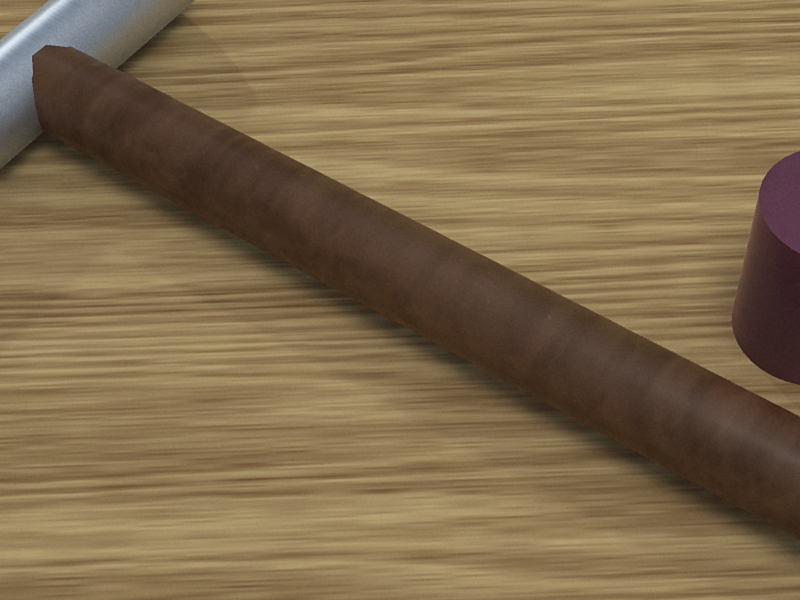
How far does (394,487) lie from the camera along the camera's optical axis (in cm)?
38.1

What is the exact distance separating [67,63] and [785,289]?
0.656ft

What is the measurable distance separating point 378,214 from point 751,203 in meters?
0.105

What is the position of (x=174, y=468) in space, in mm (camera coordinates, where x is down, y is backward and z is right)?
(40, -386, -54)

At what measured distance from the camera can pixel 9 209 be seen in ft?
1.442

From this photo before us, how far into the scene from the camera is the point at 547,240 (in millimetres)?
428

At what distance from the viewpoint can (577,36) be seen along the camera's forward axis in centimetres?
47.8

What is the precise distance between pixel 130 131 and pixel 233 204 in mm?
37

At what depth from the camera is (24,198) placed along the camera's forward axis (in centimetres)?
44.2

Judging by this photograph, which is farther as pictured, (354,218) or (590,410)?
(354,218)

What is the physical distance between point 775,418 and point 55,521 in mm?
167

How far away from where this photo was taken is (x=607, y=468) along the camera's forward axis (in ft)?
1.257

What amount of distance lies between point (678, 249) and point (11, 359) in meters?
0.174

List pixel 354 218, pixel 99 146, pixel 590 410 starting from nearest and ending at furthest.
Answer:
pixel 590 410 < pixel 354 218 < pixel 99 146

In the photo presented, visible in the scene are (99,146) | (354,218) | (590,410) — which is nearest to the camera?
(590,410)

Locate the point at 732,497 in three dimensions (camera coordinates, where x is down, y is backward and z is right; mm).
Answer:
(44, -364, 75)

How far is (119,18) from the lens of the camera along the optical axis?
1.496 feet

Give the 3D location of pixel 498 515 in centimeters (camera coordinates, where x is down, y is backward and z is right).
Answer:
(5.0, -37.6, 2.3)

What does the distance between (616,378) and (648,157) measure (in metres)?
0.097

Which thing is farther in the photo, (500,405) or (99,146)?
(99,146)

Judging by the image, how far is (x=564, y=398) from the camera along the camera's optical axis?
0.378m

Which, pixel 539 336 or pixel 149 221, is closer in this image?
pixel 539 336

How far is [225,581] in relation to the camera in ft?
1.202
